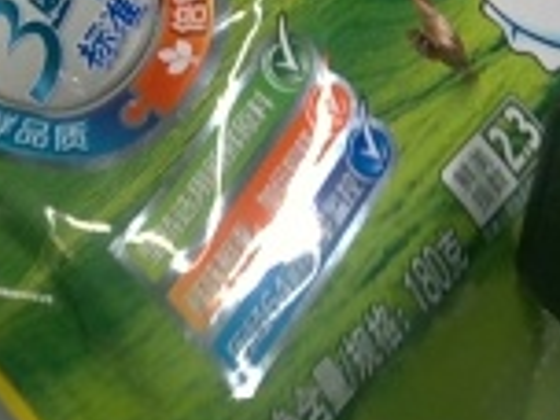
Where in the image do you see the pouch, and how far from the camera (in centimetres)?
<211, 134>, 9 cm
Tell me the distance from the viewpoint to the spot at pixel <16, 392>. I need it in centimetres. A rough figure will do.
9
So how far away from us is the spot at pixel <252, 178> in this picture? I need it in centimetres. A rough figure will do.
9
